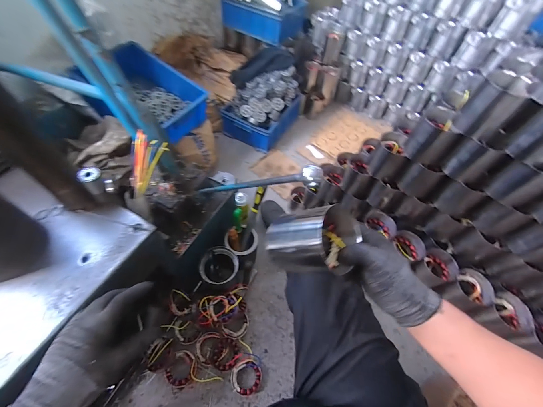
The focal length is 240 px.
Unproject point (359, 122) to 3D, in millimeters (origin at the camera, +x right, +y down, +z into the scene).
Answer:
(536, -490, 1478)

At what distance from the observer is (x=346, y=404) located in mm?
404

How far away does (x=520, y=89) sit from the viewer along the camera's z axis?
1.493ft

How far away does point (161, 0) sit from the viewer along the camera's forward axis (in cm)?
113.4

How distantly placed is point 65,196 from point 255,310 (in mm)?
636

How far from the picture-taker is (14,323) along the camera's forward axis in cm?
39.2

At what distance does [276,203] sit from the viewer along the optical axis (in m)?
1.07

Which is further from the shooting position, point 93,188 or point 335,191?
point 335,191

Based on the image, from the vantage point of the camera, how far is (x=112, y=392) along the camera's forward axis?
671 mm

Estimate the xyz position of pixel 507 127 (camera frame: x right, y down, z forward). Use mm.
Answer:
(504, -162, 519)

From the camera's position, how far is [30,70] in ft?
1.91

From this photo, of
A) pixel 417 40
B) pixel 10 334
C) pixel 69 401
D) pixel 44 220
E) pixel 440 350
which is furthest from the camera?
pixel 417 40

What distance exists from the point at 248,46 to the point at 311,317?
1.55m

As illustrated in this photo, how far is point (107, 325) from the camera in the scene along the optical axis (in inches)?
11.99

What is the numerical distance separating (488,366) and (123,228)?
62.1cm

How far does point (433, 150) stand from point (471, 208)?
0.19 meters

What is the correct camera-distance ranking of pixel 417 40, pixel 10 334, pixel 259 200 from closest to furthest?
pixel 10 334
pixel 259 200
pixel 417 40

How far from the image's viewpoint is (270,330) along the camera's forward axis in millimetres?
805

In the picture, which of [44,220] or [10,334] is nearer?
[10,334]

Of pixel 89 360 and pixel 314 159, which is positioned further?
pixel 314 159

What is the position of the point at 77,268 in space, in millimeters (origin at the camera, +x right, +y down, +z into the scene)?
(-357, 119, 446)

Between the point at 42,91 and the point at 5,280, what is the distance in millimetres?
676

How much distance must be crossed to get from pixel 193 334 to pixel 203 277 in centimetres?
20.9
